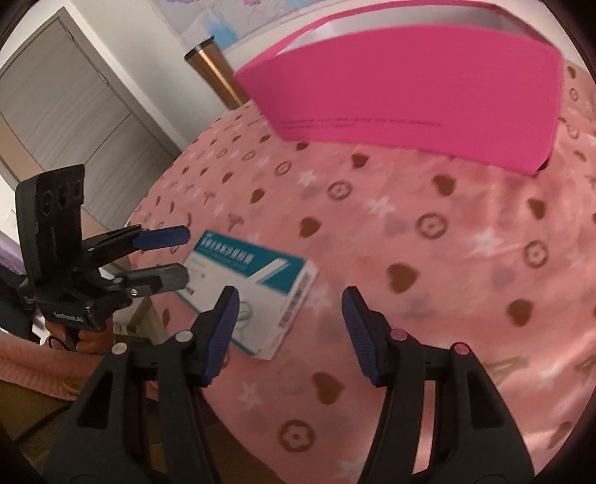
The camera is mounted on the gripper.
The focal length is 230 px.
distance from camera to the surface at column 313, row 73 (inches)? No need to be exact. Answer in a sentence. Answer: In this image, the depth of the surface at column 313, row 73 is roughly 6 inches.
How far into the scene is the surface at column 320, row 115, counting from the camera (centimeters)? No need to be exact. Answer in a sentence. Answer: From where the picture was taken, the surface at column 320, row 115 is about 20 centimeters away.
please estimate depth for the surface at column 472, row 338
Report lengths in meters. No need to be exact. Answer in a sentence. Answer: The depth of the surface at column 472, row 338 is 0.08 meters.
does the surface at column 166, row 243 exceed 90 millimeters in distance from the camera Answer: Yep.
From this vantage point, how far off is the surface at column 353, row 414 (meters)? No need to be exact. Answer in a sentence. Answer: From the lens, the surface at column 353, row 414 is about 0.08 meters away.
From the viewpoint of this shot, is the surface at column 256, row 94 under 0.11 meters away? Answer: Nope.
